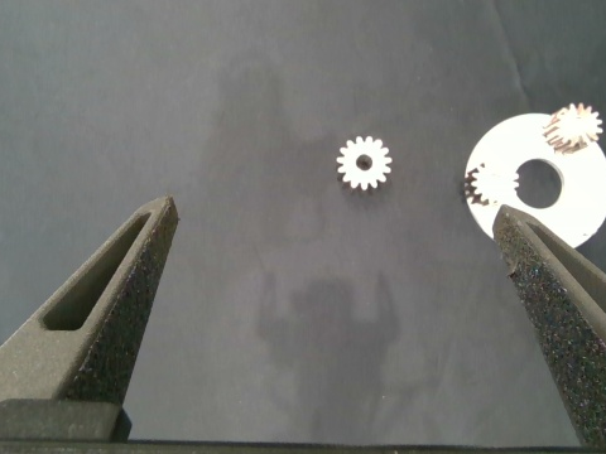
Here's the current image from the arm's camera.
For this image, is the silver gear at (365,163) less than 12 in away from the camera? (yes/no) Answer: no
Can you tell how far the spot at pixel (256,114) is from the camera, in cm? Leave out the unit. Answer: 41.6
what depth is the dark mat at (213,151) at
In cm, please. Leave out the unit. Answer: 41.2
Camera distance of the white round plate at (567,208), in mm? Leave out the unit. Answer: 404
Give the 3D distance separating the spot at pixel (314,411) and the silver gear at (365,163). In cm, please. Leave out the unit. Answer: 24.5
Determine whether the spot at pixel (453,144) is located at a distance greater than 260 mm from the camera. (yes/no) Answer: yes
